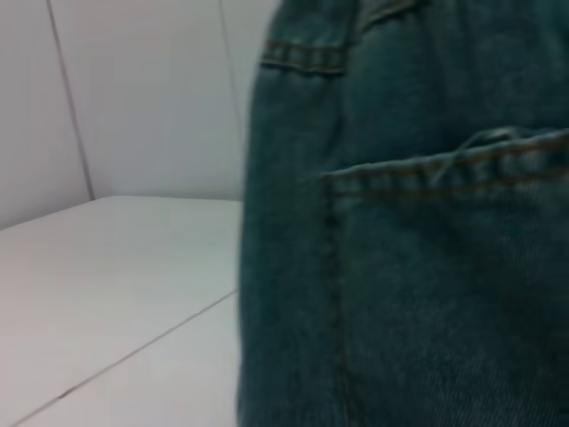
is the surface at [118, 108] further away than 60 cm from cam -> yes
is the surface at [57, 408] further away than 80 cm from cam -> no
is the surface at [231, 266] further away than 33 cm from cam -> yes
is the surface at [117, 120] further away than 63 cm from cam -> yes
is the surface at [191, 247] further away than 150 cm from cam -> no
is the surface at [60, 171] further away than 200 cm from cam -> no
